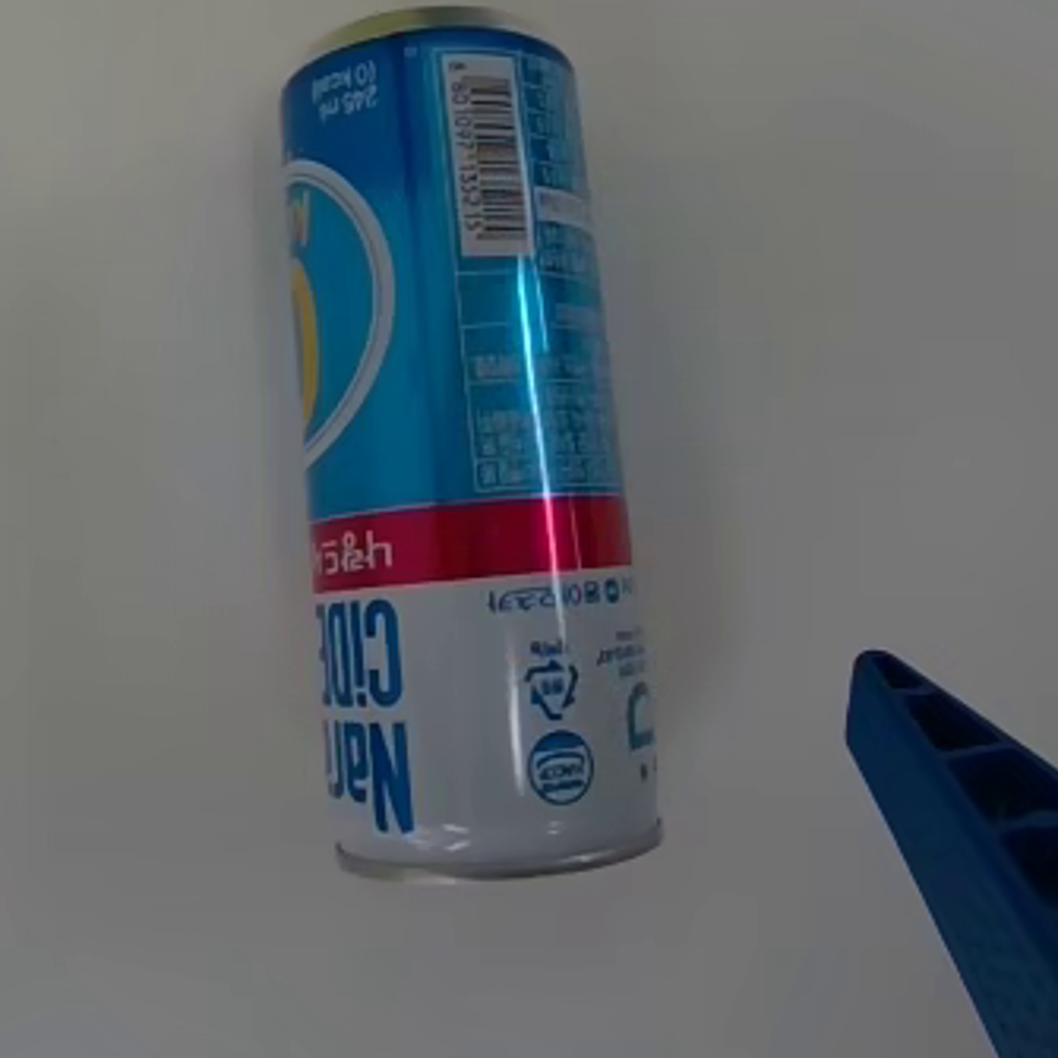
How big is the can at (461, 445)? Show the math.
True size: about 13.2 cm
Endpoints: (422, 9), (501, 877)
Apparent size = sqrt((501 - 422)^2 + (877 - 9)^2) = 872 px
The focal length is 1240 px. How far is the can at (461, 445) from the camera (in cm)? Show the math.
Distance from the camera = focal length * true size / apparent size = 1240 * 13.2 / 872 = 18.8 cm
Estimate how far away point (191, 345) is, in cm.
23.8
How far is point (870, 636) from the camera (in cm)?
22.3
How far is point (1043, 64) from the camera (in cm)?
24.4
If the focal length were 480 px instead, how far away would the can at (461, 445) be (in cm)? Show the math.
Distance from the camera = focal length * true size / apparent size = 480 * 13.2 / 872 = 7.3 cm
